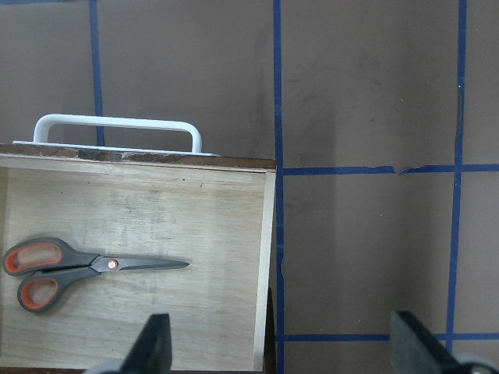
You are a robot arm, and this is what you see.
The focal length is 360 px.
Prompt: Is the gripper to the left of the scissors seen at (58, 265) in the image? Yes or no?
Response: No

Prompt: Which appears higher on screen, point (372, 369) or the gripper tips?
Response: The gripper tips

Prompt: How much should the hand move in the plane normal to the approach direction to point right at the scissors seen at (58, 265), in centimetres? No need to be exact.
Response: 21 to the left, then 4 down

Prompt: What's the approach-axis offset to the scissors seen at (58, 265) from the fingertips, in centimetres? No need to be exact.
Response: 21

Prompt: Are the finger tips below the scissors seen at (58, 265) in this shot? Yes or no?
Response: Yes

